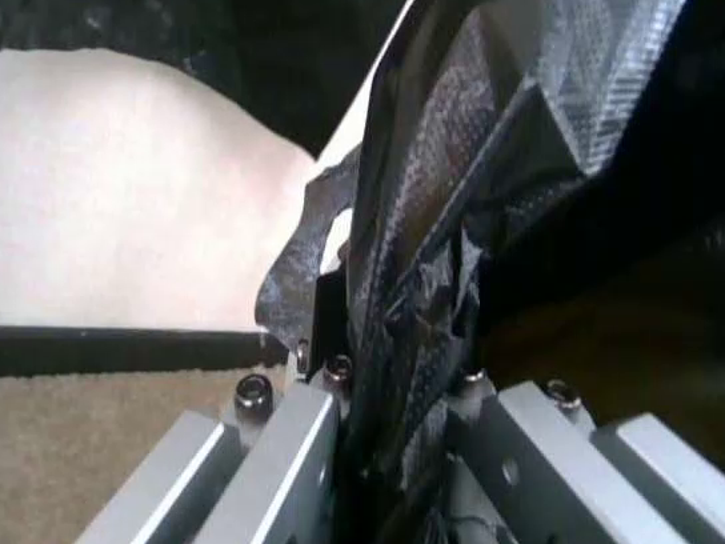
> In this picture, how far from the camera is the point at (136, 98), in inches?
roughly 14.5 in
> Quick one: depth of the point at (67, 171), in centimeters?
roughly 36.9 cm
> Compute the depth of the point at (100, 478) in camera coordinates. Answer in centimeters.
roughly 43.6 cm
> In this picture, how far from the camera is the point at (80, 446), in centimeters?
roughly 44.2 cm
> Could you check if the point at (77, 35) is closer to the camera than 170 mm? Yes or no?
no
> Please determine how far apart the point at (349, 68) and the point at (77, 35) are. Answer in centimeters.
roughly 22.1 cm
